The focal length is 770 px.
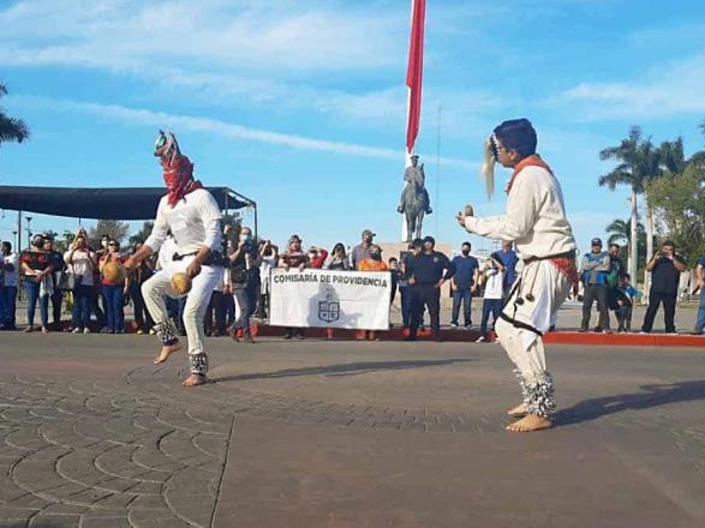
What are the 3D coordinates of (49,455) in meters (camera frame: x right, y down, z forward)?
(-1.74, 1.10, 4.33)

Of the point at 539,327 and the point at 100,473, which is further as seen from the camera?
the point at 539,327

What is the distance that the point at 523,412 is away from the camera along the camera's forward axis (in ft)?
19.0

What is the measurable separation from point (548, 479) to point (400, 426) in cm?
138

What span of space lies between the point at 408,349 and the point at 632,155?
56.5 metres

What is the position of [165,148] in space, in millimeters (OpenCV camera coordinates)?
(-1741, -1077, 7044)

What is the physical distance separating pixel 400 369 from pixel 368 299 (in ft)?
16.9

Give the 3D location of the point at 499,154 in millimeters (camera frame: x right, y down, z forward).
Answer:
(1110, -835, 5874)

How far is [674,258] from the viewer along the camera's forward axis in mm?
14137

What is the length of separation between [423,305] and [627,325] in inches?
163

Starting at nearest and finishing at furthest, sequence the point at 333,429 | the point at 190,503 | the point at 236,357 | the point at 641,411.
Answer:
the point at 190,503 → the point at 333,429 → the point at 641,411 → the point at 236,357

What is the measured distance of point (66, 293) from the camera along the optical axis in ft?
48.5

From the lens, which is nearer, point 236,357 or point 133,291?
point 236,357

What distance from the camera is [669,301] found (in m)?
14.4

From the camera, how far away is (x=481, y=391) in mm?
7019

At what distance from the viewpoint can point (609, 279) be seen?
1429 cm

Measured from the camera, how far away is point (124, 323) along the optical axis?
13659mm

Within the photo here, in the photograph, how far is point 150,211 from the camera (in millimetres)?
17335

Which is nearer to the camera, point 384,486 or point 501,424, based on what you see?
point 384,486

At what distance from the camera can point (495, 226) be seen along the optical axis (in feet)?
18.2

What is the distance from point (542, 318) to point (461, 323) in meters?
12.0

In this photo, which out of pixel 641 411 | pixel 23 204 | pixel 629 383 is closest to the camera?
pixel 641 411

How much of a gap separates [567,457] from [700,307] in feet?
35.8
